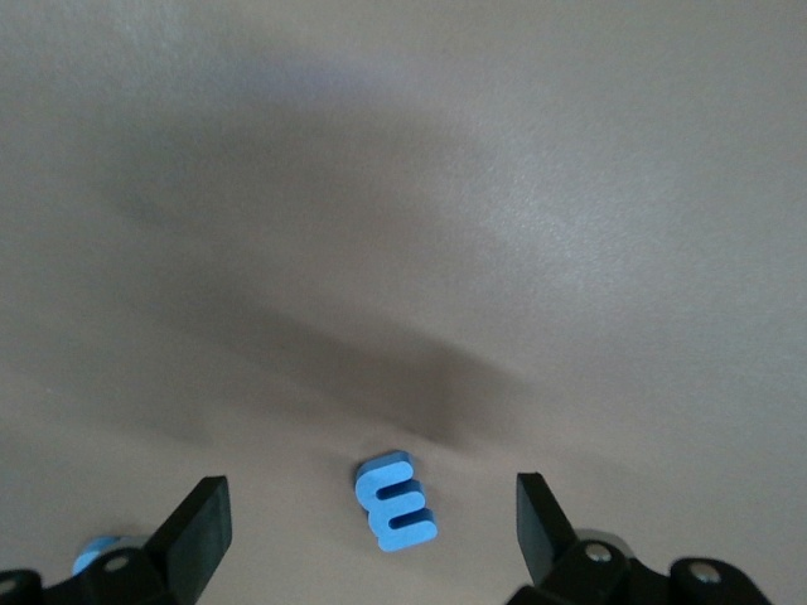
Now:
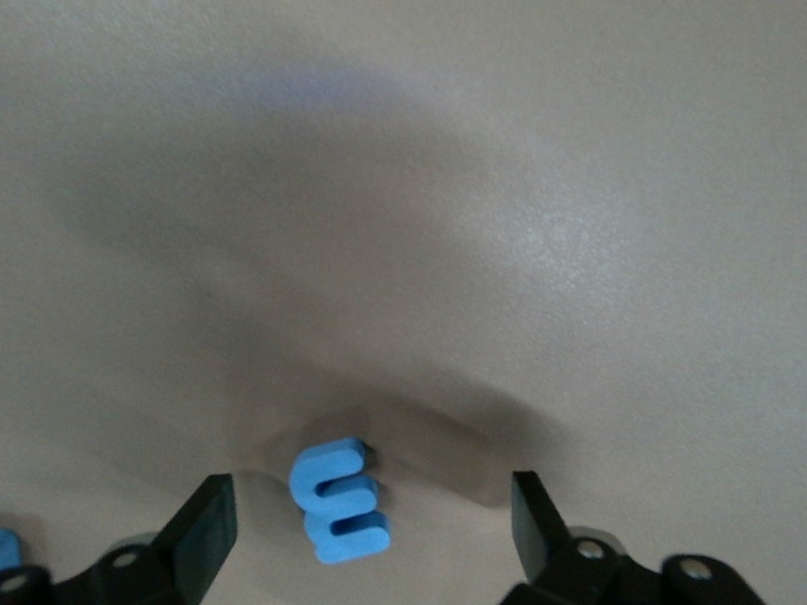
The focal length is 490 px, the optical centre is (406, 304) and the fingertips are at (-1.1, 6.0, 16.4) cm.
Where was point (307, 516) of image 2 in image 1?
[370, 515]
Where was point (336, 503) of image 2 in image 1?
[393, 504]
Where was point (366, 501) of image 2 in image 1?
[417, 501]
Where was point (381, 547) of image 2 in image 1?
[430, 536]
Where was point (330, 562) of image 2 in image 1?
[390, 550]
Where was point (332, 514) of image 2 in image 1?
[390, 513]
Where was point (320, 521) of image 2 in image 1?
[381, 518]
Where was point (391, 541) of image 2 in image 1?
[438, 530]
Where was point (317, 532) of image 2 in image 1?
[378, 527]
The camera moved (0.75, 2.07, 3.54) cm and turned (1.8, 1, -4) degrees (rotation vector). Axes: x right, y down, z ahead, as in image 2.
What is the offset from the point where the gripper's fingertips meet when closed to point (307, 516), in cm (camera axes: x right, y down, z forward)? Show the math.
Match in image 1: (370, 515)
Lens distortion: small
Without the rotation = (370, 515) rotated by (-1.8, -1, 4) degrees = (345, 530)
Shift in x = 345 − 307 = 38 px
Pixels from centre = 345 − 406 = -61 px
Depth = (focal length × move right − pixels from centre × move ahead) / shift = (490 × 0.75 − (-61) × 3.54) / 38 = (367.5 − (-215.94)) / 38 = 583.44 / 38 = 15.4 cm
Right of the camera = (x − centre x) × depth / focal length = (307 − 406) × 15.4 / 490 = -3.1 cm
Down from the camera = (y − centre y) × depth / focal length = (516 − 304) × 15.4 / 490 = 6.7 cm
From the fingertips = (right, down, depth) − fingertips = (-3.1, 6.7, 15.4) − (-1.1, 6.0, 16.4) = (-2.0, 0.7, -1.0) cm
Between the fingers? maybe
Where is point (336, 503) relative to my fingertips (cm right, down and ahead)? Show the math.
Match in image 1: (393, 504)
Lens distortion: small
Without the rotation = (393, 504) rotated by (-1.8, -1, 4) degrees = (370, 521)
Shift in x = 370 − 336 = 34 px
Pixels from centre = 370 − 406 = -36 px
Depth = (focal length × move right − pixels from centre × move ahead) / shift = (490 × 0.75 − (-36) × 3.54) / 34 = (367.5 − (-127.44)) / 34 = 494.94 / 34 = 14.6 cm
Right of the camera = (x − centre x) × depth / focal length = (336 − 406) × 14.6 / 490 = -2.1 cm
Down from the camera = (y − centre y) × depth / focal length = (503 − 304) × 14.6 / 490 = 5.9 cm
From the fingertips = (right, down, depth) − fingertips = (-2.1, 5.9, 14.6) − (-1.1, 6.0, 16.4) = (-1.0, -0.1, -1.8) cm
Between the fingers? yes
